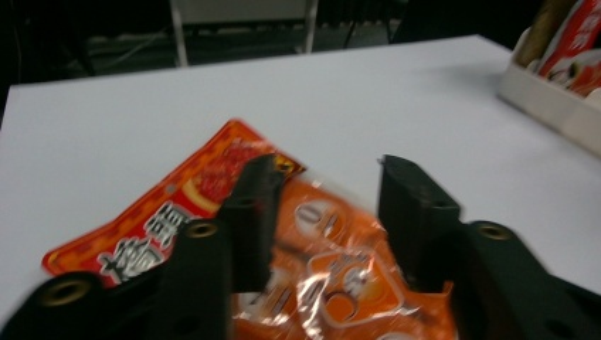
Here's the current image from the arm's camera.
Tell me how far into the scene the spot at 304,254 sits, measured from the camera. Roughly 207 millimeters
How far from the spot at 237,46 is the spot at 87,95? Roughly 1826 millimeters
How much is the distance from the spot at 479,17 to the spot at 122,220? Roughly 1321 millimeters
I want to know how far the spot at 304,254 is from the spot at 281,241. Roughly 18 millimeters
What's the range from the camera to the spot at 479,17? Roughly 1108 millimeters
